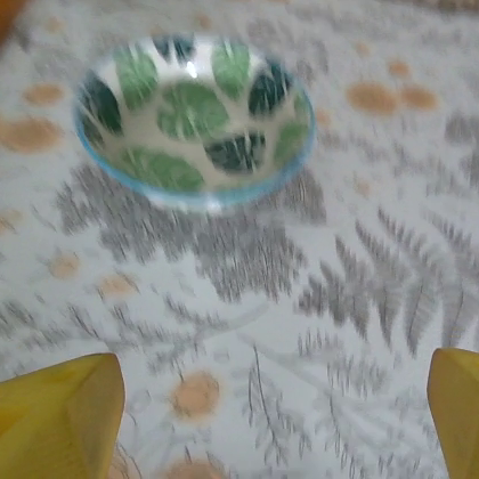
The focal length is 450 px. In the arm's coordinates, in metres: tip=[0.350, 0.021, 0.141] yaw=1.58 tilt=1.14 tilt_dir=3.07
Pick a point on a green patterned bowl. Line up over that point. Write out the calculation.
Green patterned bowl: at (193, 120)
Spot straight below the gripper: (228, 472)
Gap right in the picture ≈ -0.032 m
Gap up in the picture ≈ 0.186 m
Picture right, in the arm's axes = (cos(yaw), sin(yaw)) = (cos(1.58), sin(1.58)) = (-0.009, 1.000)
Picture up, in the arm's axes = (-sin(yaw), cos(yaw)) = (-1.000, -0.009)
Move = gap right × picture right + gap up × picture up = -0.032 × (-0.009, 1.000) + 0.186 × (-1.000, -0.009) = (-0.186, -0.034) m
Goal = tip + move = (0.350, 0.021) + (-0.186, -0.034) = (0.164, -0.013) m
Distance to move = √((-0.186)² + (-0.034)²) = 0.189 m
Lined up to begin with (within 0.02 m)? 0.189 ≥ 0.02, so no
